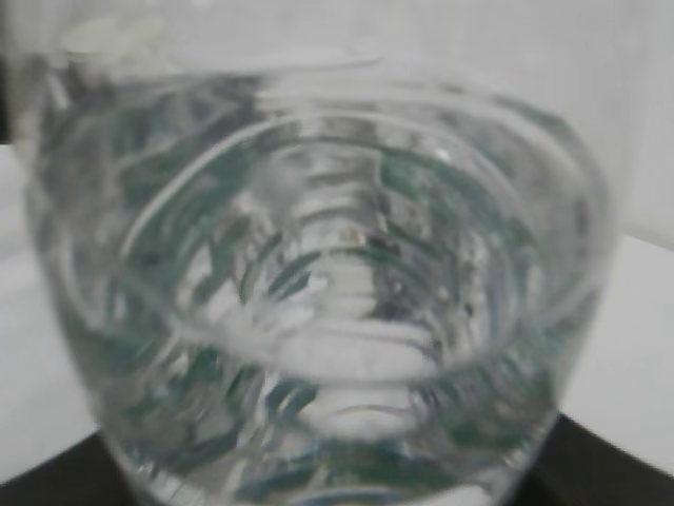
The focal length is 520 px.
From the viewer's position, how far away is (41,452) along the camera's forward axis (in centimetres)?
33.4

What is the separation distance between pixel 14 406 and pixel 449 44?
0.52 metres

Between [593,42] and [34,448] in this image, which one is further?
[593,42]

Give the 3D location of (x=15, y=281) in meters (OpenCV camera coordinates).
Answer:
(-0.289, 0.043, 0.465)

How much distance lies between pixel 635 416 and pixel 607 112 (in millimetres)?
294

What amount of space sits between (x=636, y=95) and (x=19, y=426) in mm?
577

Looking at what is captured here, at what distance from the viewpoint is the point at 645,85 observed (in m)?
0.48

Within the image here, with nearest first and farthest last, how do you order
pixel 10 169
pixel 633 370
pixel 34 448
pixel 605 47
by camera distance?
pixel 34 448 → pixel 633 370 → pixel 605 47 → pixel 10 169

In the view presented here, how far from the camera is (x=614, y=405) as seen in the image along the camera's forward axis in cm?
37.6

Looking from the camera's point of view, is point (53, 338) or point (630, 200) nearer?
point (53, 338)

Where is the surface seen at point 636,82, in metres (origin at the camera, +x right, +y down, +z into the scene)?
(0.278, -0.141, 0.487)

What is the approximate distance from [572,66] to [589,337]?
265 millimetres

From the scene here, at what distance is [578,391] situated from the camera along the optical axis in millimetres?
385

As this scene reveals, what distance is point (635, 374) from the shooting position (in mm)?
401

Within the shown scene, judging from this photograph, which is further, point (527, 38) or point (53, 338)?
point (527, 38)

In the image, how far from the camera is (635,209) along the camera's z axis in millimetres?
545

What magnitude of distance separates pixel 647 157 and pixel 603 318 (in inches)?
7.03

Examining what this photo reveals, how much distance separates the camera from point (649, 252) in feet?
1.74

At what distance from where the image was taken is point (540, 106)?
546mm

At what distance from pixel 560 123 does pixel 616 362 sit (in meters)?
0.25

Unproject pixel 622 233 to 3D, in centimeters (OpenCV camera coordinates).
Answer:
(30.4, 0.0, 55.8)

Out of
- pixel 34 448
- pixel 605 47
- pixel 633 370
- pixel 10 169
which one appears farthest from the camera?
pixel 10 169

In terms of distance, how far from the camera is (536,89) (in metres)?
0.54
